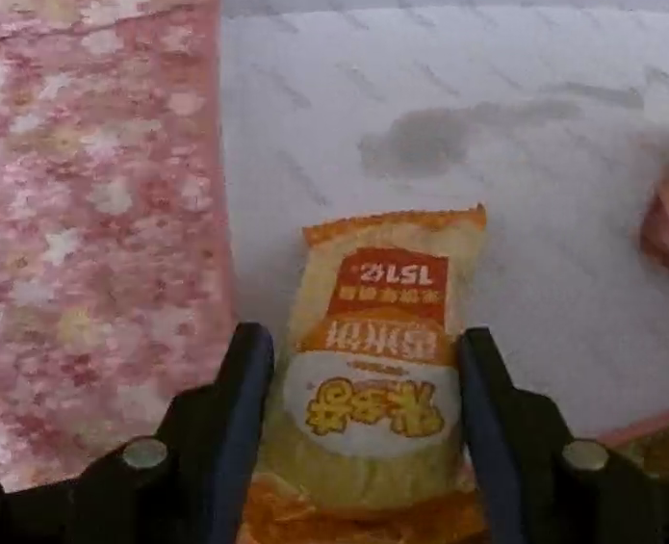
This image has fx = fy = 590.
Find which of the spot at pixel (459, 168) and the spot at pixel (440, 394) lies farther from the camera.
The spot at pixel (459, 168).
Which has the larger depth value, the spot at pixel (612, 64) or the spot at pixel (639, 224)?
The spot at pixel (612, 64).
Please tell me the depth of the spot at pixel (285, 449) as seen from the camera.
About 4.3 inches.
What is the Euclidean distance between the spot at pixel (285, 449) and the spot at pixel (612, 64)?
About 7.8 inches.
